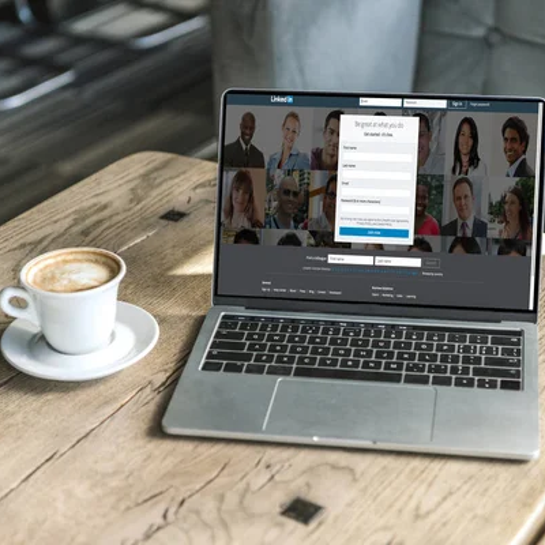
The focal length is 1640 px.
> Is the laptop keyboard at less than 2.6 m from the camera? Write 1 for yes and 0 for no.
1
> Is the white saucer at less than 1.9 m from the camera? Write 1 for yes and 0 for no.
1
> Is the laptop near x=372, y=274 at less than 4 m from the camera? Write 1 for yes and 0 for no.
1
